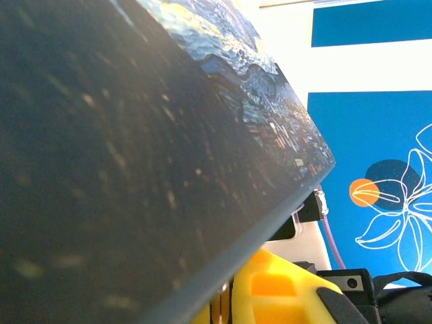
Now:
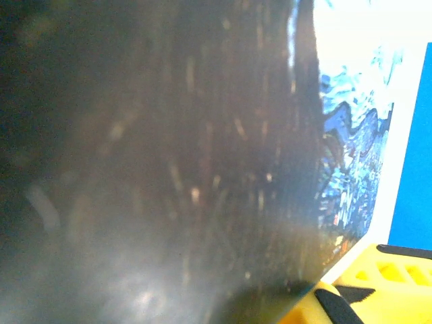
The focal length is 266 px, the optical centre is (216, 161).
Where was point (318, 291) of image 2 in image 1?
on the gripper
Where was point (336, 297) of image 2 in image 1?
on the gripper
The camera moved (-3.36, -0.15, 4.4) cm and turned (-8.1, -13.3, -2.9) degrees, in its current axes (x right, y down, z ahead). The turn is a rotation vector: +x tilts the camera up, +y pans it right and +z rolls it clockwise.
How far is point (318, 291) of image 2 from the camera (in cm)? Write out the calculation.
Match in image 1: it moves with the camera, so can't triangulate
Estimated depth ~ 6.1 cm
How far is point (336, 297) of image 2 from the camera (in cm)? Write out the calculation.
Match in image 1: it moves with the camera, so can't triangulate
Estimated depth ~ 6.0 cm
